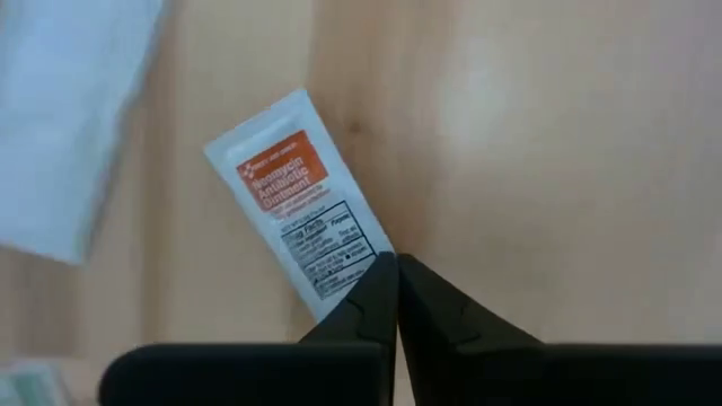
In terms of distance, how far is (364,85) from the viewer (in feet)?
0.341

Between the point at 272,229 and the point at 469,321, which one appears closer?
the point at 469,321

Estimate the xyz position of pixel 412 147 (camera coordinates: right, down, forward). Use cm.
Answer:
(1.4, -1.7, 10.8)

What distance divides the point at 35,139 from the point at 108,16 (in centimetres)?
3.9

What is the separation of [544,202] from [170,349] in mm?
109

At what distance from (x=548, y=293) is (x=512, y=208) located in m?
0.032

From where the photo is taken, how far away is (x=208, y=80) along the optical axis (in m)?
0.100

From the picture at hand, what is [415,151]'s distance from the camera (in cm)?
10.8

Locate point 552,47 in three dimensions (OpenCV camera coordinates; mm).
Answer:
(55, -46, 106)

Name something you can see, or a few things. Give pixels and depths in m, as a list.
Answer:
- white packet [343, 276]: 0.109 m

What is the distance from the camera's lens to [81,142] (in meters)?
0.100

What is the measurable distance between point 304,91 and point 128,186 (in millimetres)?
57

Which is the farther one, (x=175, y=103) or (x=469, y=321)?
(x=175, y=103)

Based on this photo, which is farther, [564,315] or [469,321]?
[564,315]

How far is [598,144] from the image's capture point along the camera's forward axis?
11.2 cm

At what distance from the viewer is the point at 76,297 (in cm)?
10.7

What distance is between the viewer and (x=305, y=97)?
3.99 inches

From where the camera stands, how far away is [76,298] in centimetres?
10.7
